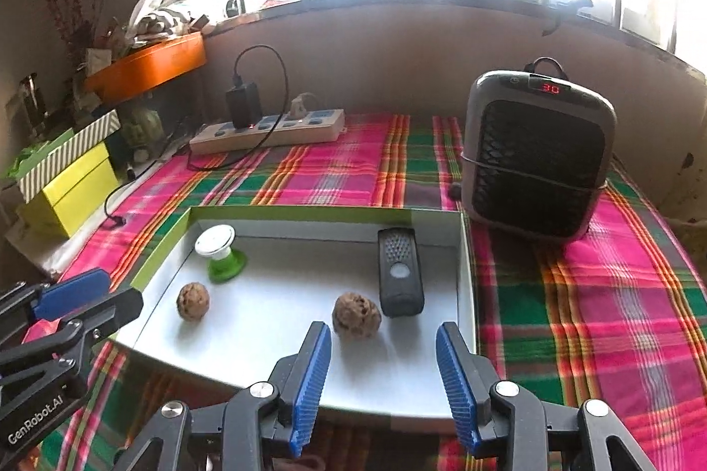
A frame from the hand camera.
<question>Coming at the black remote at (401, 276) from the same side as the grey heater at (538, 136): is that the left or right in the camera image?</question>
<answer>right</answer>
<question>A box must be placed so both the grey heater at (538, 136) and the black remote at (401, 276) are to its right in the image. Which one should it sit just beside, the black remote at (401, 276) or the grey heater at (538, 136)?</question>
<answer>the black remote</answer>
<question>If the image is read out row by row starting from the top, is the black remote at (401, 276) reached after the grey heater at (538, 136)?</question>
<answer>yes</answer>
<question>Trimming the image upward from its lower edge, which of the black remote at (401, 276) or the grey heater at (538, 136) is the last to be trimmed off?</question>
<answer>the grey heater</answer>
